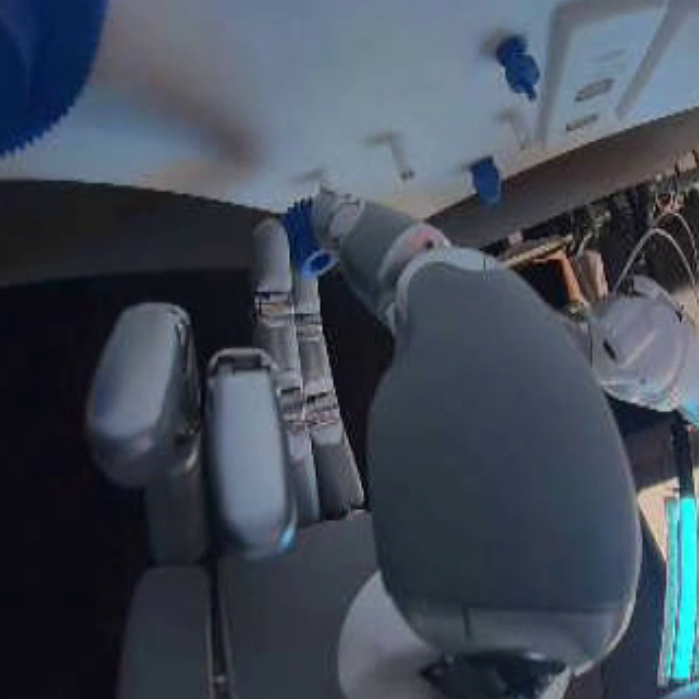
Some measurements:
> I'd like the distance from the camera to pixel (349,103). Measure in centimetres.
Pixel (349,103) sits about 10.4 centimetres away.
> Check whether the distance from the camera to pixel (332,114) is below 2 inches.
no
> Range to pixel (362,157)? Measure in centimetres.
That's 14.6 centimetres.
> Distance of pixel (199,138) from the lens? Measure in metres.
Its depth is about 0.091 metres.
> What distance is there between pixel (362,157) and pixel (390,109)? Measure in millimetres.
They're about 33 millimetres apart.
